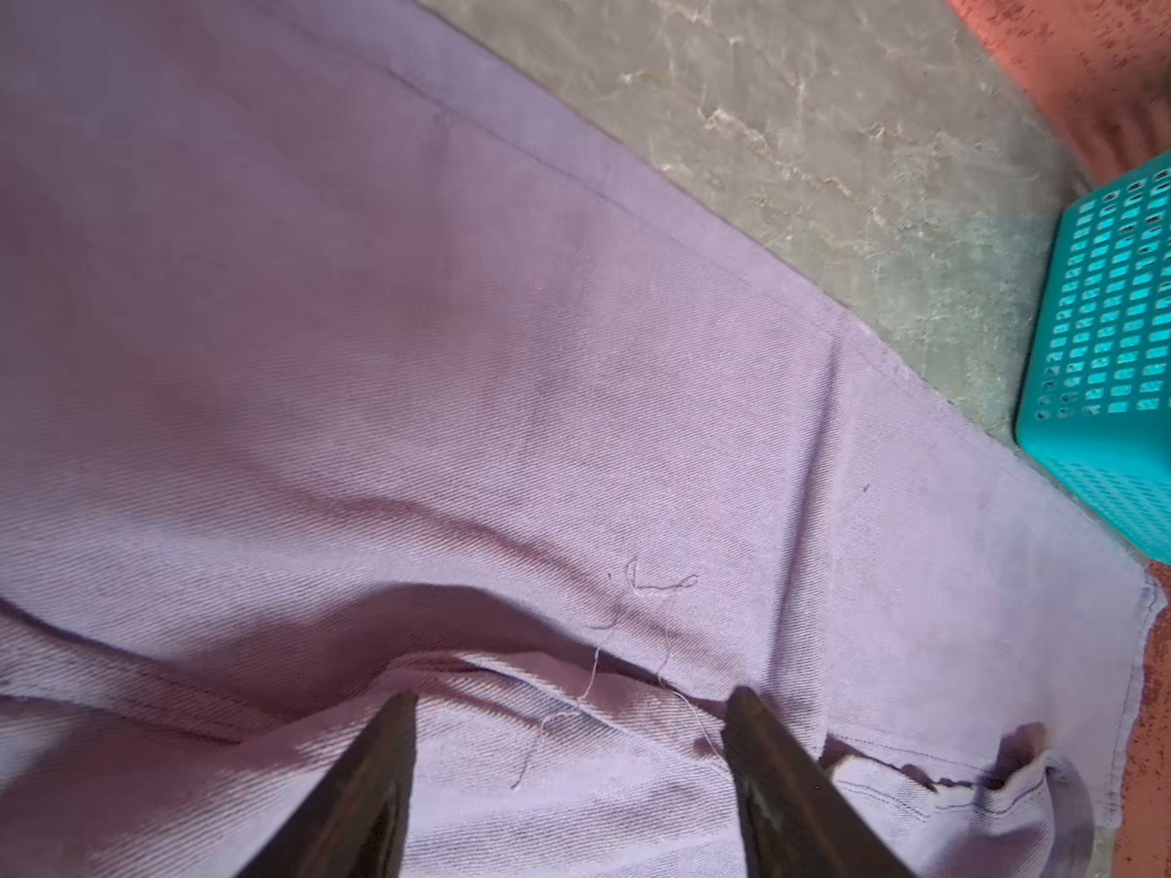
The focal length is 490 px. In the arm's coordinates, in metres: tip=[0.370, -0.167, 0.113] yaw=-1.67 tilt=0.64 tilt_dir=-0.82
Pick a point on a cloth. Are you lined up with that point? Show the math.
Cloth: pixel (354, 404)
Going straight down, the gripper lands at: (448, 584)
Offset right in the image: about -0.031 m
Offset up in the image: about 0.061 m
Image right, in the arm's axes = (cos(yaw), sin(yaw)) = (cos(-1.67), sin(-1.67)) = (-0.099, -0.995)
Image up, in the arm's axes = (-sin(yaw), cos(yaw)) = (0.995, -0.099)
Move = offset right * image right + offset up * image up = -0.031 * (-0.099, -0.995) + 0.061 * (0.995, -0.099) = (0.064, 0.025) m
Goal = tip + move = (0.370, -0.167) + (0.064, 0.025) = (0.434, -0.142) m
Length of the move = sqrt(0.064^2 + 0.025^2) = 0.069 m
Lined up (within 0.02 m)? 0.069 >= 0.02, so no
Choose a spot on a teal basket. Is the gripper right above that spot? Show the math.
Teal basket: pixel (1150, 397)
Going straight down, the gripper lands at: (448, 584)
Offset right in the image: about 0.406 m
Offset up in the image: about 0.072 m
Image right, in the arm's axes = (cos(yaw), sin(yaw)) = (cos(-1.67), sin(-1.67)) = (-0.099, -0.995)
Image up, in the arm's axes = (-sin(yaw), cos(yaw)) = (0.995, -0.099)
Move = offset right * image right + offset up * image up = 0.406 * (-0.099, -0.995) + 0.072 * (0.995, -0.099) = (0.031, -0.411) m
Goal = tip + move = (0.370, -0.167) + (0.031, -0.411) = (0.401, -0.578) m
Length of the move = sqrt(0.031^2 + (-0.411)^2) = 0.412 m
Lined up (within 0.02 m)? 0.412 >= 0.02, so no
